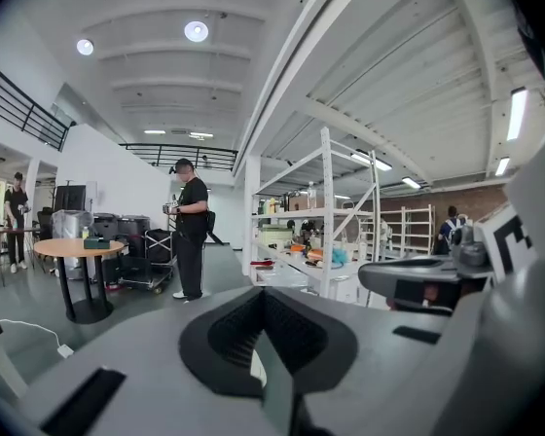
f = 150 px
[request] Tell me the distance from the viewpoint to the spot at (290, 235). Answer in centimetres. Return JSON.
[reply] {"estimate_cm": 193.6}
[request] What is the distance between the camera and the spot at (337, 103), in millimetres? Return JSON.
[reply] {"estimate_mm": 1473}
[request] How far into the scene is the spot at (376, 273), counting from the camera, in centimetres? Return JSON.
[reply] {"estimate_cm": 11.9}
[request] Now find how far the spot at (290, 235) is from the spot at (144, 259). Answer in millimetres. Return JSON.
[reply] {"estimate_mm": 1939}
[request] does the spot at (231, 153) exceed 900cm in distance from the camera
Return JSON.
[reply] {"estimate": false}
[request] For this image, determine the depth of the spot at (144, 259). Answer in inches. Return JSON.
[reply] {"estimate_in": 57.2}
